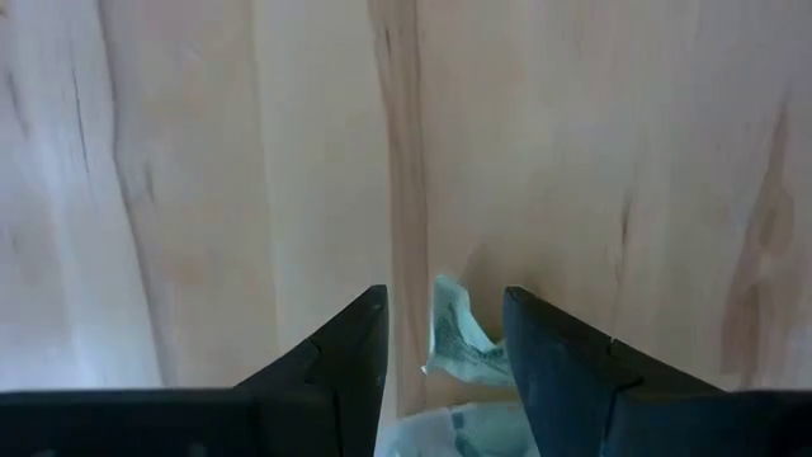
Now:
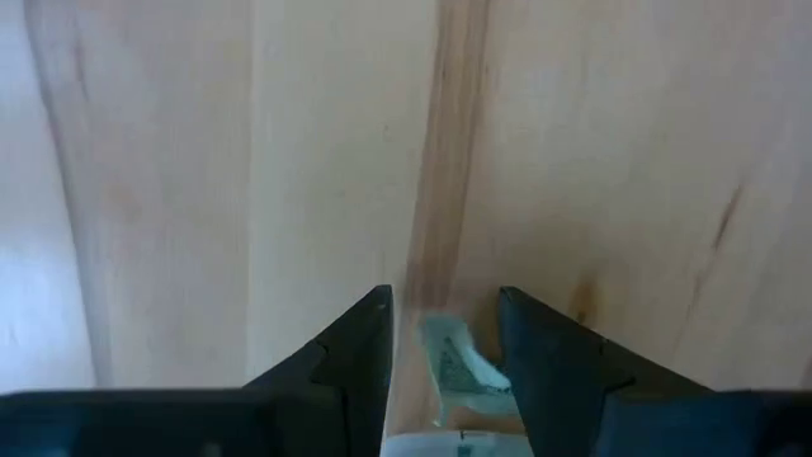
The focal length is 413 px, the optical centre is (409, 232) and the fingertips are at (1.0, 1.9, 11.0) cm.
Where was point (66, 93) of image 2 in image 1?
[140, 201]
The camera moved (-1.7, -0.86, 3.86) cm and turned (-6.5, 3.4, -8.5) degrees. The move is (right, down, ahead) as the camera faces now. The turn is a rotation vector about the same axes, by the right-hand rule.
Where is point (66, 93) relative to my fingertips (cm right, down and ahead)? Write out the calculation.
In image 1: (140, 201)
Lens distortion: small
Without the rotation = (140, 201) rotated by (6.5, -3.4, 8.5) degrees = (109, 107)
Parallax in x = 109 − 66 = 43 px
Pixels from centre = 109 − 409 = -300 px
Depth = (focal length × move right − pixels from centre × move ahead) ÷ parallax = (413 × (-1.7) − (-300) × 3.86) ÷ 43 = (-702.1 − (-1158)) ÷ 43 = 455.9 ÷ 43 = 10.6 cm
Right of the camera = (x − centre x) × depth ÷ focal length = (66 − 409) × 10.6 ÷ 413 = -8.8 cm
Down from the camera = (y − centre y) × depth ÷ focal length = (93 − 232) × 10.6 ÷ 413 = -3.6 cm
Offset = (right, down, depth) − fingertips = (-8.8, -3.6, 10.6) − (1.0, 1.9, 11.0) = (-9.8, -5.5, -0.4) cm
Is that point where the fingertips would close? no
